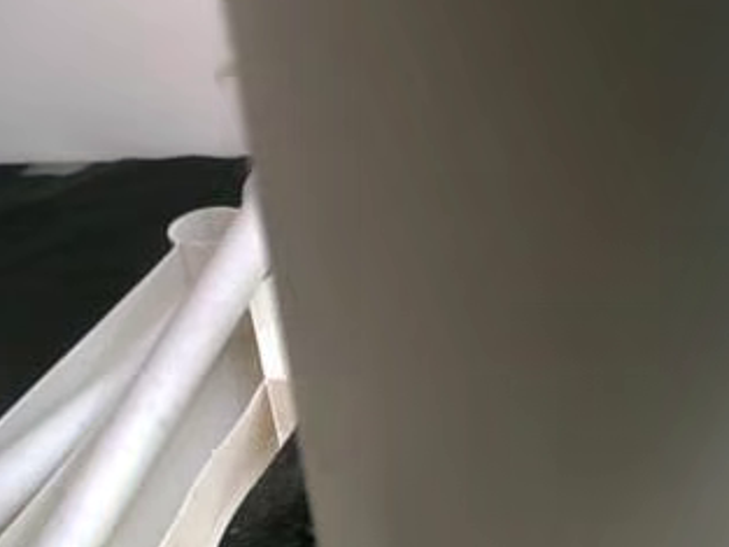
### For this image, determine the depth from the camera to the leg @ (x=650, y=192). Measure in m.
0.047 m

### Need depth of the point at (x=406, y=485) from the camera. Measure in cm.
6.4 cm

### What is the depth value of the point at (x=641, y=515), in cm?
5.6 cm

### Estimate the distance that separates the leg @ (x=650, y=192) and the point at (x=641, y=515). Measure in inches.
0.8 in

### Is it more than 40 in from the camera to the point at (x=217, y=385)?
no

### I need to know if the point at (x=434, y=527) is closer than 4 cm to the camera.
no

